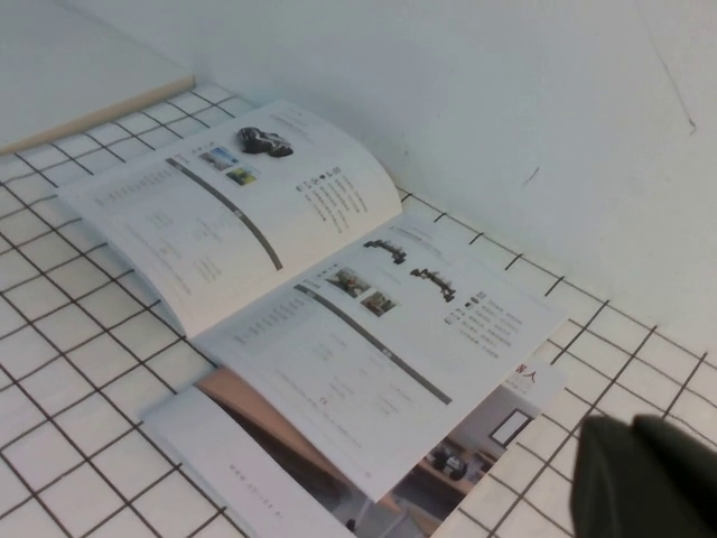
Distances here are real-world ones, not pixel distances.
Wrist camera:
d(the spot at <491, 254>, the spot at <477, 324>): 11 centimetres
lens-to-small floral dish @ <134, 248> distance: Not in the image
est. distance the spot at <548, 447> to the book @ <370, 337>: 17 centimetres
distant one of the spot at <273, 224>, the spot at <39, 501>: The spot at <273, 224>
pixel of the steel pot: No steel pot visible
page (x, y): <225, 202>
